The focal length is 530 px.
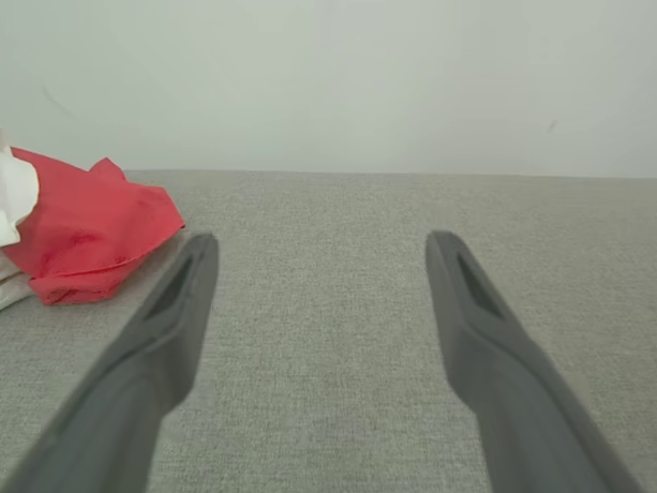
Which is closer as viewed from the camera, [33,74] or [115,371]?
[115,371]

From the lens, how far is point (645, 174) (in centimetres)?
65.6

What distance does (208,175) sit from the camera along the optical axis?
0.463 metres

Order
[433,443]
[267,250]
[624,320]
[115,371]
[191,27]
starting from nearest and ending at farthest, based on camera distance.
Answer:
[115,371] < [433,443] < [624,320] < [267,250] < [191,27]

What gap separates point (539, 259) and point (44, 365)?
29.8 centimetres

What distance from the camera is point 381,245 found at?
0.350m

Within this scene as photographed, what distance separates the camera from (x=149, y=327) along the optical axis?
0.082m

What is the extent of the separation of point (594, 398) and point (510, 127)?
1.455 ft

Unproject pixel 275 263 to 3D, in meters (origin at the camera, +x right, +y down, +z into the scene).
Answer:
(-0.034, 0.011, 0.334)

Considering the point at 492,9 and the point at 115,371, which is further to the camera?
the point at 492,9

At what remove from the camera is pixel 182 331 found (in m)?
0.084

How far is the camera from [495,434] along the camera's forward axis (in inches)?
3.08

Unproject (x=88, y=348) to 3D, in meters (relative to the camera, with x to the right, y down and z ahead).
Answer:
(-0.127, 0.054, 0.271)

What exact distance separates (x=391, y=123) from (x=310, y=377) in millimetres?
428

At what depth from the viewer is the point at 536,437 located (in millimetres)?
71

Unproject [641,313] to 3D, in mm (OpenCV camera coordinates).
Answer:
(177, 38, 296)

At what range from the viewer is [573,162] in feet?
2.118

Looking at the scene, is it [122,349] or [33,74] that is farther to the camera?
[33,74]

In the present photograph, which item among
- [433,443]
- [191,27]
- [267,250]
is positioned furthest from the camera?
[191,27]

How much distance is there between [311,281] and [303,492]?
0.433ft

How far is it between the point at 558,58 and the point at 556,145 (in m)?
0.104

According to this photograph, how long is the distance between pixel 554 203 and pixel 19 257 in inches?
14.91

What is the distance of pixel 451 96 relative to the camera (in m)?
0.605
